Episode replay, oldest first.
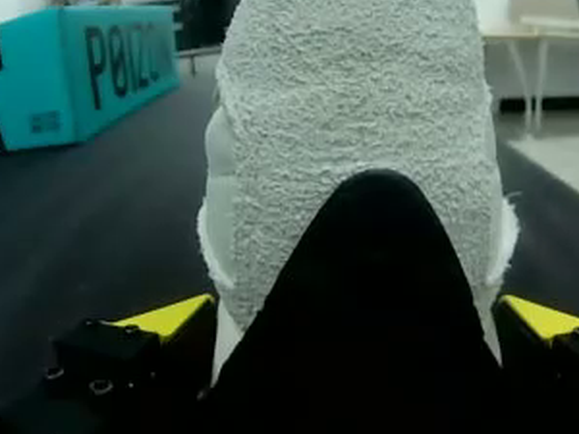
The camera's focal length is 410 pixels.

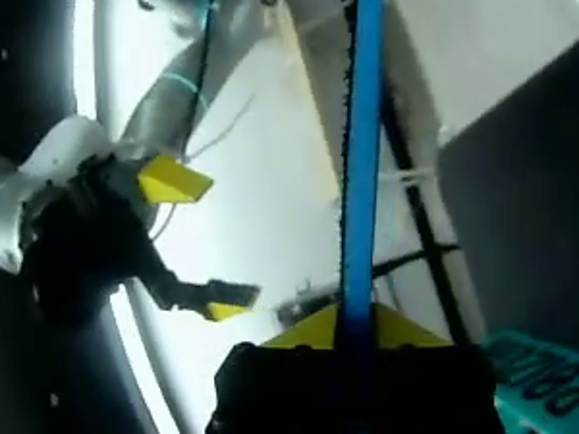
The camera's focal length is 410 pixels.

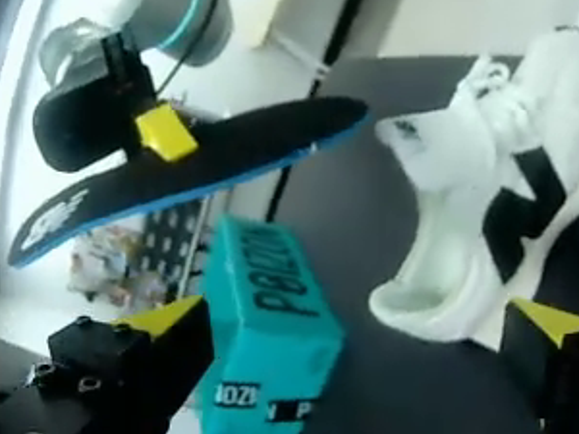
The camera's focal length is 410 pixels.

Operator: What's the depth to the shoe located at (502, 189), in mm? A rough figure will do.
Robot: 263 mm
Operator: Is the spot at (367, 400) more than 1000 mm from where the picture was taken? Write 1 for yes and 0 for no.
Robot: 0
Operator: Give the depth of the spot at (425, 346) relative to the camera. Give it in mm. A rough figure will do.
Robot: 418 mm
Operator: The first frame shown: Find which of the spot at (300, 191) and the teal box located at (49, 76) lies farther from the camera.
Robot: The teal box located at (49, 76)
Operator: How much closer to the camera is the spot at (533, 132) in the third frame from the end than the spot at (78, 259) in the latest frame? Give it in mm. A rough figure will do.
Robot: 732 mm
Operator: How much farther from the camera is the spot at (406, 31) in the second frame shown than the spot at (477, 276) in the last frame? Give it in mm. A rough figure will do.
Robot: 2228 mm
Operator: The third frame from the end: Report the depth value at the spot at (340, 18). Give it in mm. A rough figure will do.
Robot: 78 mm
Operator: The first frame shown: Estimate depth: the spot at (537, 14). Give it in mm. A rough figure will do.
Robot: 2705 mm
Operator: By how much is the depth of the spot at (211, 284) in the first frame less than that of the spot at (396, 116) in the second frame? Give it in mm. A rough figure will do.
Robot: 3025 mm
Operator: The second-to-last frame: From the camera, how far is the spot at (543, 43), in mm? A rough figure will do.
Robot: 1253 mm
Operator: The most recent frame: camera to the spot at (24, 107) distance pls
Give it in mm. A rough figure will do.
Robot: 2771 mm
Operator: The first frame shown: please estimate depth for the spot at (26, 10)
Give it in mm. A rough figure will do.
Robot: 2798 mm
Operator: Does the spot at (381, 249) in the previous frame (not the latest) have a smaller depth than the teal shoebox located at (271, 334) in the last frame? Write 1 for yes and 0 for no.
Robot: 0
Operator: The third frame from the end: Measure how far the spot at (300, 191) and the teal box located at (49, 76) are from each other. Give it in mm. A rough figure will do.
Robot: 432 mm
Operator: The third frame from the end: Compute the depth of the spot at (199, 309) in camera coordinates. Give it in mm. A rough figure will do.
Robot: 102 mm
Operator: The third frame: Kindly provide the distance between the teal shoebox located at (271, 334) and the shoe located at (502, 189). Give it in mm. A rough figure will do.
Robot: 374 mm
